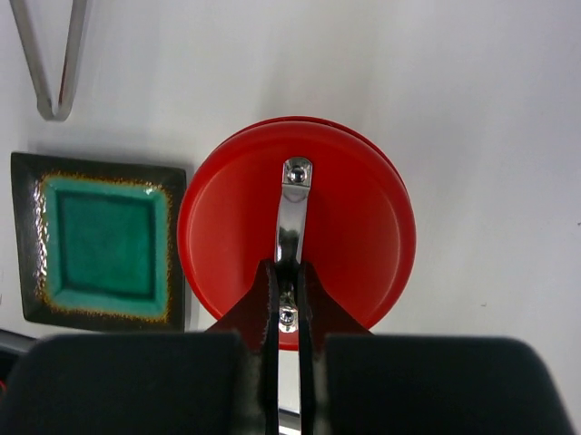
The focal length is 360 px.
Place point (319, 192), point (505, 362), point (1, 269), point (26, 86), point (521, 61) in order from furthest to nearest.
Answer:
point (1, 269) → point (26, 86) → point (521, 61) → point (319, 192) → point (505, 362)

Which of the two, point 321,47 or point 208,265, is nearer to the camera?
point 208,265

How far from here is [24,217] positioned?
405 mm

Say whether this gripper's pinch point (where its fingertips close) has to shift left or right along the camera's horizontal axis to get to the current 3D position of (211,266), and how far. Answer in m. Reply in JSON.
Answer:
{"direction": "left", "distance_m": 0.034}

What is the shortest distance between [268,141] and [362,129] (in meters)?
0.24

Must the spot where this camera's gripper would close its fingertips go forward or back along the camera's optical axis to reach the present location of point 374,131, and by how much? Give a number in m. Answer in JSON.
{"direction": "forward", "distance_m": 0.208}

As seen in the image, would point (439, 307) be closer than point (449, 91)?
No

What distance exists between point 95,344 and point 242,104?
14.33 inches

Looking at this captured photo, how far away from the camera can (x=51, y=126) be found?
15.90 inches

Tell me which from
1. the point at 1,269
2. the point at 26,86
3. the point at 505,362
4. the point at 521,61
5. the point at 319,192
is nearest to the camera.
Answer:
the point at 505,362

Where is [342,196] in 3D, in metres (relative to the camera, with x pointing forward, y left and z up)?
(0.140, -0.019, 0.010)

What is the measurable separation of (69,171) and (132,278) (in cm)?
13.8

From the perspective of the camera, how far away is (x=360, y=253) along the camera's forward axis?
0.15 meters

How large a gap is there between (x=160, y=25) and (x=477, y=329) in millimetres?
466

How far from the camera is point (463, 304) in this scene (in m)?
0.38

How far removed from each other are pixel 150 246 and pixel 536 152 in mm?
414

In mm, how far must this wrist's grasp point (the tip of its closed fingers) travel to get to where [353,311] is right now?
34

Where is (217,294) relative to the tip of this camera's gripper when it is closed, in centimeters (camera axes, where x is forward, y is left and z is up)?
(0.8, 3.2, -1.3)

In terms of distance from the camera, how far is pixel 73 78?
0.39 meters

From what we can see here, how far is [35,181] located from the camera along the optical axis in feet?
1.30

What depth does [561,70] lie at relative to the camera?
12.78 inches

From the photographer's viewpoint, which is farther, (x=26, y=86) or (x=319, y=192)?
(x=26, y=86)

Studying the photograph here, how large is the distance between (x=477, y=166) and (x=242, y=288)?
29.4cm

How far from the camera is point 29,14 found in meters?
0.38

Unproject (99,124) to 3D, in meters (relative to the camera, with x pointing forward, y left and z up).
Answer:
(0.395, 0.219, 0.109)

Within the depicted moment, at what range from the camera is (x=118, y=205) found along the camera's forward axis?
400 mm

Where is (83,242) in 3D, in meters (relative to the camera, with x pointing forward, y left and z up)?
(0.416, 0.249, -0.025)
